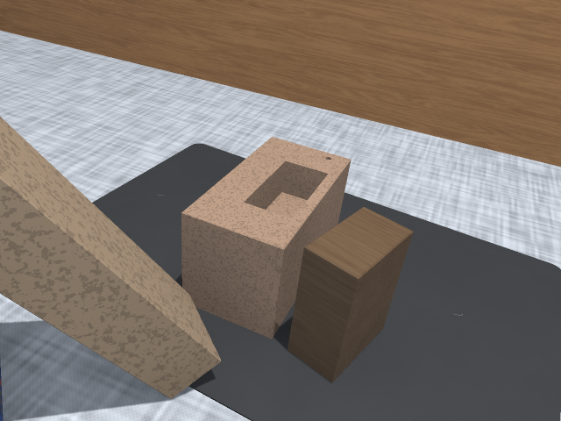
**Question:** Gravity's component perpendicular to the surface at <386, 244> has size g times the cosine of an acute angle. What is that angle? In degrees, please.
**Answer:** 0°

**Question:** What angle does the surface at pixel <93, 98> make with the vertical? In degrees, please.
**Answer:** 90°

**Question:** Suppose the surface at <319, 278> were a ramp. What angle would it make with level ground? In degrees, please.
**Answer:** 90°

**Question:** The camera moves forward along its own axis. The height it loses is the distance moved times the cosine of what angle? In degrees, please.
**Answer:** 57°

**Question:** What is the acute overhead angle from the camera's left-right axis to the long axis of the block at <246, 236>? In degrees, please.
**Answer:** 66°

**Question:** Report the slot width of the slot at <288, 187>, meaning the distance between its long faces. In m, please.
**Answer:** 0.032 m

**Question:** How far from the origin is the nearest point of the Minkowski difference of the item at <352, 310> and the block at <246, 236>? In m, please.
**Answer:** 0.012 m

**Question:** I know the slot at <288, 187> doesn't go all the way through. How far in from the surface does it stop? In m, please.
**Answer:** 0.026 m

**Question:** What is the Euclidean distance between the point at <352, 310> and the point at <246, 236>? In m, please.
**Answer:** 0.069 m

